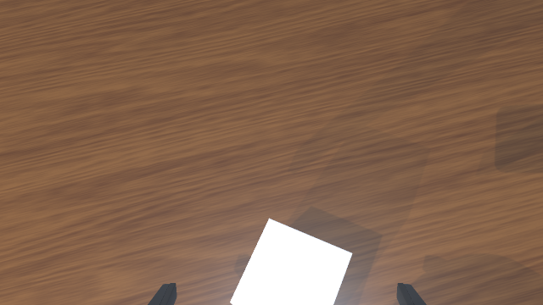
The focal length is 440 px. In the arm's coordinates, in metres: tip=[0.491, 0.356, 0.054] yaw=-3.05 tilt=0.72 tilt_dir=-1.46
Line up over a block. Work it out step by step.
Block: pixel (291, 269)
Where the gripper would land, going straight down: (286, 291)
Error right in the image ≈ 0.002 m
Error up in the image ≈ 0.008 m
Image right, in the arm's axes = (cos(yaw), sin(yaw)) = (cos(-3.05), sin(-3.05)) = (-0.996, -0.091)
Image up, in the arm's axes = (-sin(yaw), cos(yaw)) = (0.091, -0.996)
Move = error right · image right + error up · image up = 0.002 · (-0.996, -0.091) + 0.008 · (0.091, -0.996) = (-0.001, -0.008) m
Target = tip + move = (0.491, 0.356) + (-0.001, -0.008) = (0.490, 0.348) m
Distance to move = √((-0.001)² + (-0.008)²) = 0.008 m
Lined up to begin with (within 0.02 m)? 0.008 < 0.02, so yes
